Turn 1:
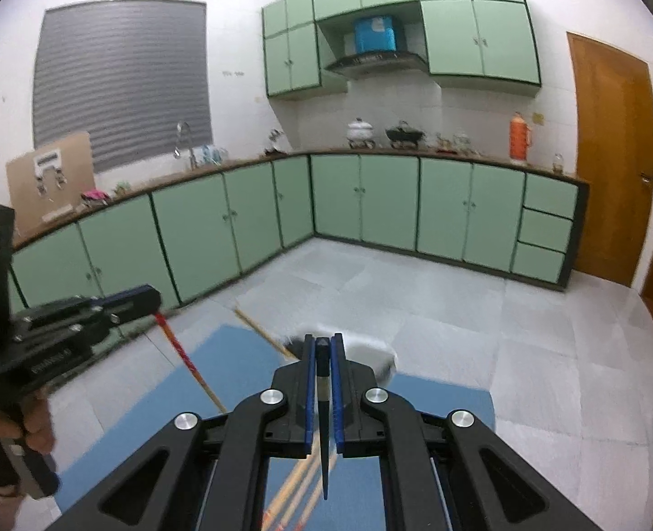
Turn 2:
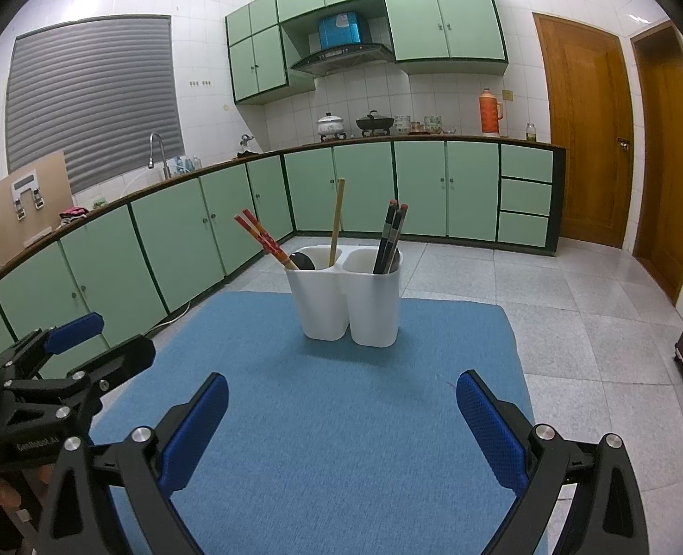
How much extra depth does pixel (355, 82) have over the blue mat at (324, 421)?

Approximately 1.81 m.

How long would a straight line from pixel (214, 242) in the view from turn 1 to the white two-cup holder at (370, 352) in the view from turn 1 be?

Approximately 1.50 m.

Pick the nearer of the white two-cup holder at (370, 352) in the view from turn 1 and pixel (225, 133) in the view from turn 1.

The white two-cup holder at (370, 352) in the view from turn 1.

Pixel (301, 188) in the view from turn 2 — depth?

Approximately 2.26 m.

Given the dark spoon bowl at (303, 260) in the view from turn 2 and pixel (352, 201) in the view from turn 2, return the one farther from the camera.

Pixel (352, 201) in the view from turn 2.

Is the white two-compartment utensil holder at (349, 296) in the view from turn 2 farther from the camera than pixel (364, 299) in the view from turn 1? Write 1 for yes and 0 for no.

0

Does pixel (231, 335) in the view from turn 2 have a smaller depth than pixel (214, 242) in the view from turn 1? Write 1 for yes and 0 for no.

1

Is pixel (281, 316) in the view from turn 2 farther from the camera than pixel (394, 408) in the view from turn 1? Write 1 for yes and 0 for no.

1

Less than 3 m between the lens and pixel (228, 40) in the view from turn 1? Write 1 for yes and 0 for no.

1

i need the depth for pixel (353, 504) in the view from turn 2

Approximately 0.19 m.

